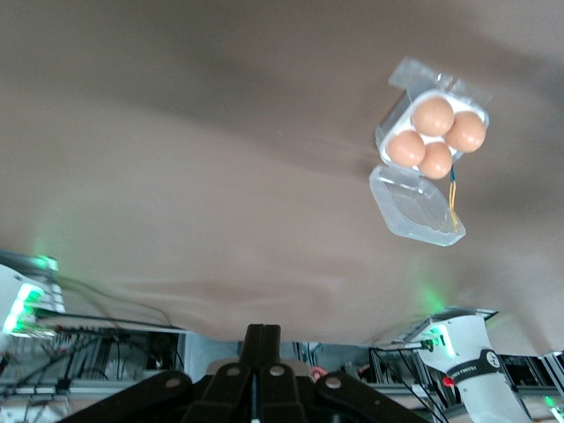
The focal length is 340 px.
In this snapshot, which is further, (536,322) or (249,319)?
(536,322)

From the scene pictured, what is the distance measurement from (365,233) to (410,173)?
15.9cm

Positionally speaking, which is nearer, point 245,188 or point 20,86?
point 20,86

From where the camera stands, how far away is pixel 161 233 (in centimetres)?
54.5

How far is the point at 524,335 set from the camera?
1.204 m

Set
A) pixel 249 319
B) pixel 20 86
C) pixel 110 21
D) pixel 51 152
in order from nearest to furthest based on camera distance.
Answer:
pixel 110 21, pixel 20 86, pixel 51 152, pixel 249 319

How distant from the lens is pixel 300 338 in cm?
97.9

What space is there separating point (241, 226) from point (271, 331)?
40.6 centimetres

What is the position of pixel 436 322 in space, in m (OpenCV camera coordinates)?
(0.427, 0.302, 0.953)

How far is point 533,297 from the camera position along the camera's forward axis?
3.056ft

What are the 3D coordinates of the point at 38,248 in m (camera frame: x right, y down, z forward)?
(-0.396, 0.054, 0.543)

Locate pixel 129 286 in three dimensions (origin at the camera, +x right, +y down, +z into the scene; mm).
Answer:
(-304, 140, 663)

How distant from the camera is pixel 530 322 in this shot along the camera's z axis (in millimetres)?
1098

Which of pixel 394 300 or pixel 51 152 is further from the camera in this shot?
pixel 394 300

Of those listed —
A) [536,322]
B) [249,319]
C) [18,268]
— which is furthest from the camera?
[536,322]

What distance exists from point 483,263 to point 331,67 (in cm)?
60.2

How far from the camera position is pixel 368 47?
35.1 centimetres

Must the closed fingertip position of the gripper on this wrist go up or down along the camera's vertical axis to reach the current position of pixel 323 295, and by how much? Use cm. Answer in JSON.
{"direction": "down", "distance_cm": 12.1}

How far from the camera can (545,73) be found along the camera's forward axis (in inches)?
15.55

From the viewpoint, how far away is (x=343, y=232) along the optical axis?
0.596 m

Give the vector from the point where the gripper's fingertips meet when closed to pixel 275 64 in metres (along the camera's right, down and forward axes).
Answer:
(0.001, -0.219, 0.191)

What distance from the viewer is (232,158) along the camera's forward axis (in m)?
0.445

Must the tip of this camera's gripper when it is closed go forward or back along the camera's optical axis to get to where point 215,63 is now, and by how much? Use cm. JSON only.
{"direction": "forward", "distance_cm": 18.3}

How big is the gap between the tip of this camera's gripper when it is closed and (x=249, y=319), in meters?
0.702

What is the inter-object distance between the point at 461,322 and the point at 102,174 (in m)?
0.950

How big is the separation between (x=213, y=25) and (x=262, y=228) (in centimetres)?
31.9

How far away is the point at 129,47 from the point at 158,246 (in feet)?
1.088
